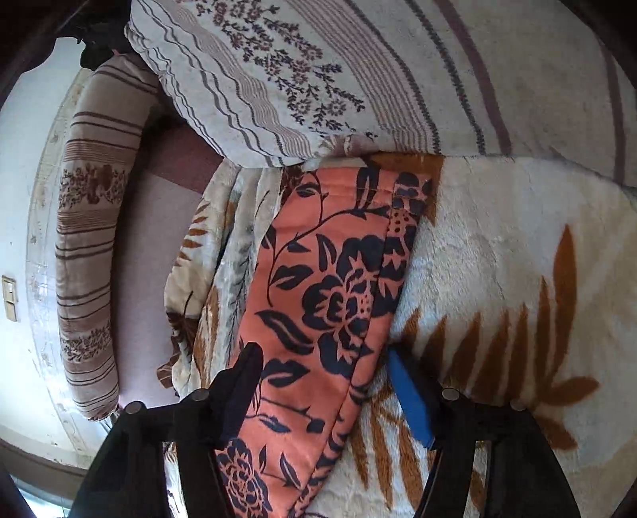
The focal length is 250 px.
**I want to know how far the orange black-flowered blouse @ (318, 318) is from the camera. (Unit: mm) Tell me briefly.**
Approximately 131 millimeters.

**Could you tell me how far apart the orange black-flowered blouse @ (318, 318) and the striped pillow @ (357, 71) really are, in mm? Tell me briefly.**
Looks like 135 millimeters.

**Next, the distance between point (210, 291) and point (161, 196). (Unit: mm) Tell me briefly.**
roughly 188 millimeters

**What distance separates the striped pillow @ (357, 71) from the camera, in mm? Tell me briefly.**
Close to 89 millimeters.

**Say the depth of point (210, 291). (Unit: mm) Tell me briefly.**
About 337 millimeters from the camera.

